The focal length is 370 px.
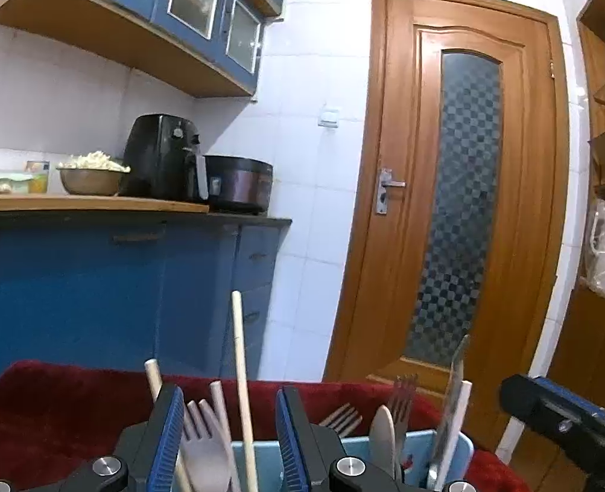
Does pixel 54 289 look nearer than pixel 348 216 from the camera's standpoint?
Yes

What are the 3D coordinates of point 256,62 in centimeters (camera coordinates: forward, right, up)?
(149.9, -16.9, 81.4)

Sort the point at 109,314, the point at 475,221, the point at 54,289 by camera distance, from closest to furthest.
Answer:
the point at 54,289, the point at 109,314, the point at 475,221

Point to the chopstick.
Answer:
(245,399)

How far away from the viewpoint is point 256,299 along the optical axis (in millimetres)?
1412

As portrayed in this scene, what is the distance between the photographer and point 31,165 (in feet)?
2.757

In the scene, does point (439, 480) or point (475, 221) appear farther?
point (475, 221)

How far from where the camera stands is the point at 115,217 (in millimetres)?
648

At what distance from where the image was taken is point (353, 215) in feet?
4.814

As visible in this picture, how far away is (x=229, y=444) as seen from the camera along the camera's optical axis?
16.7 cm

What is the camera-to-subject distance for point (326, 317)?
1.516 metres

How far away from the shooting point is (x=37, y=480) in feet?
0.620

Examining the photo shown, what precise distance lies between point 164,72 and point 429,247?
3.966 ft

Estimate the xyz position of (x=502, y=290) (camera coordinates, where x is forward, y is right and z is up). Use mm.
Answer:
(1306, 791, -141)

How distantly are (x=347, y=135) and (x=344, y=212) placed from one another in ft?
1.024

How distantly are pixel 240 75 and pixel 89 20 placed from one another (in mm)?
702

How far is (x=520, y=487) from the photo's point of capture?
11.24 inches

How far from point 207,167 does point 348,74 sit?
0.708 meters
